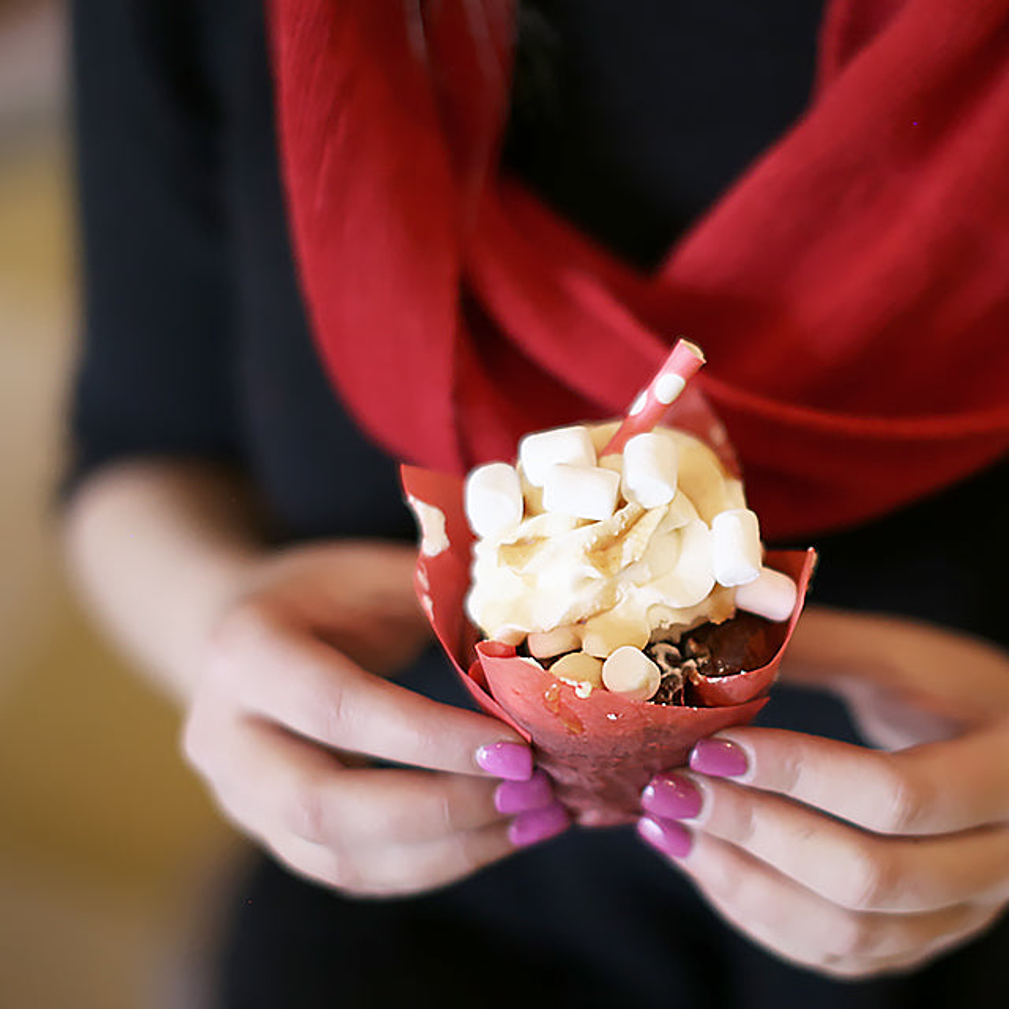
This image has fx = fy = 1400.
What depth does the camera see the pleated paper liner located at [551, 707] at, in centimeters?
30.7cm
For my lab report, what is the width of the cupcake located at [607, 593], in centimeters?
8.6cm
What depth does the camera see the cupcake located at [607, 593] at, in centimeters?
31.1cm
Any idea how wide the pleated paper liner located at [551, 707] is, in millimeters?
75mm
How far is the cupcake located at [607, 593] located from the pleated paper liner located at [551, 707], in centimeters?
2.8cm
